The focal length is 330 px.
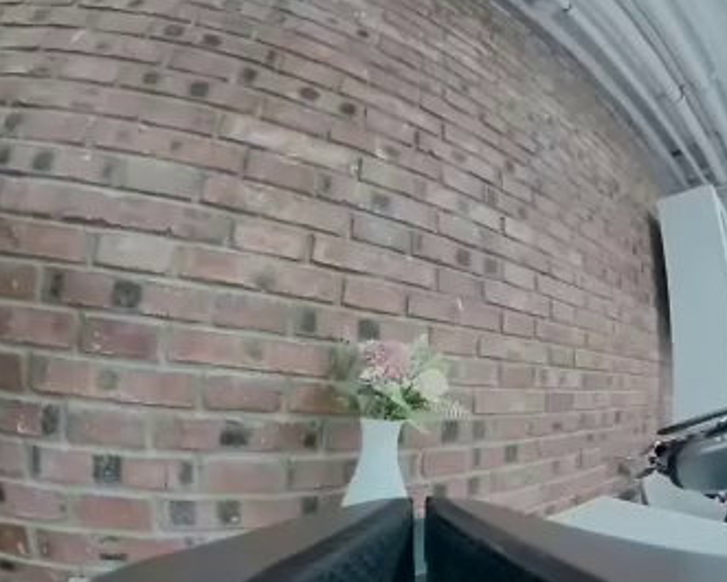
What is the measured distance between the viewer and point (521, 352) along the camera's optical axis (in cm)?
71.7

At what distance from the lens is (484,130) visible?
2.693 feet

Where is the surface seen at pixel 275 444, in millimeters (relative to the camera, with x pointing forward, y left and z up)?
(471, 139, -229)

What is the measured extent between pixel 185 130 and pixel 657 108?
2.264 m

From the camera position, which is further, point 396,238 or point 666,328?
point 666,328

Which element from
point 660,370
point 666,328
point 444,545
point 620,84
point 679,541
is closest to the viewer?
point 444,545

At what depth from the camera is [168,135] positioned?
19.79 inches

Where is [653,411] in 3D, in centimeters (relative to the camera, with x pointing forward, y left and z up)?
(99.8, -119.4, -47.7)

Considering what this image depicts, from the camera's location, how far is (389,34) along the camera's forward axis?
2.484 ft

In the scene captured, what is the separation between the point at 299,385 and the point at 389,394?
0.175m

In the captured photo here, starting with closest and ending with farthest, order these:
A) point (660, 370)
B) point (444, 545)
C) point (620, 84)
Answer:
point (444, 545) < point (660, 370) < point (620, 84)

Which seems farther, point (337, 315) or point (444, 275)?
point (444, 275)

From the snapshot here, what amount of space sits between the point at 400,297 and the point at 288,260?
0.690 feet

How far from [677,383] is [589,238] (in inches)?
30.69

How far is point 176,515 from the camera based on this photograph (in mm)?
392

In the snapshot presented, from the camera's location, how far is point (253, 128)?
0.563m

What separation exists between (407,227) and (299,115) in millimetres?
295

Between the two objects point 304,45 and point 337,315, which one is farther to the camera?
point 304,45

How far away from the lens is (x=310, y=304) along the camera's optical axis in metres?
0.544

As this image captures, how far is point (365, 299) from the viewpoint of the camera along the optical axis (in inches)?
22.94

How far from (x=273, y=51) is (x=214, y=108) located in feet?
0.625

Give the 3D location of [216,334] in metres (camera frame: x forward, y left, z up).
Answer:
(0.475, 0.216, -0.060)

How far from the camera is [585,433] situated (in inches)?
30.53
